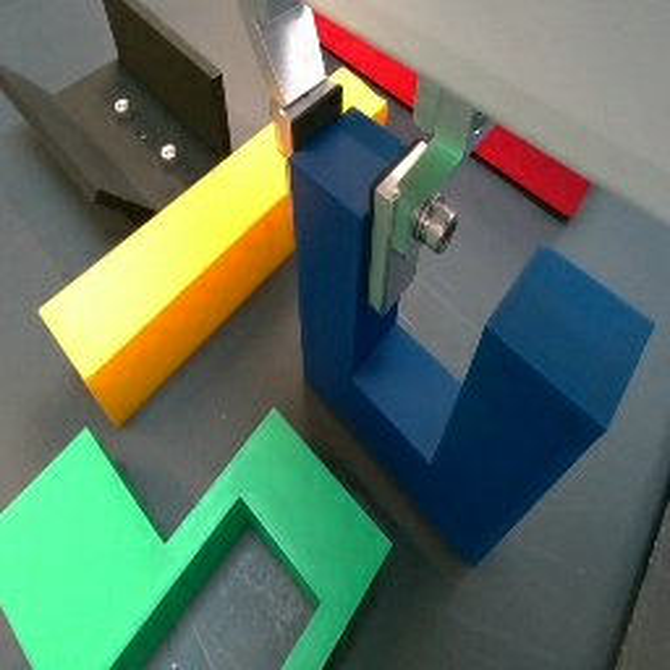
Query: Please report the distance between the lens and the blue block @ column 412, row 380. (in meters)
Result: 0.178 m.
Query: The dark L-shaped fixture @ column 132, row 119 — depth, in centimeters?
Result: 27.2 cm.
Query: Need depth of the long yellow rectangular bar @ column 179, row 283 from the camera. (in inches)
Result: 7.1 in.
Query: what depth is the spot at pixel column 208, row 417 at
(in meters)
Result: 0.195 m.
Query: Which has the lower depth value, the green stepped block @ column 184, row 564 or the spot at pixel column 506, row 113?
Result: The spot at pixel column 506, row 113.
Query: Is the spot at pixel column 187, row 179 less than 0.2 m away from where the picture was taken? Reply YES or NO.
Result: NO.
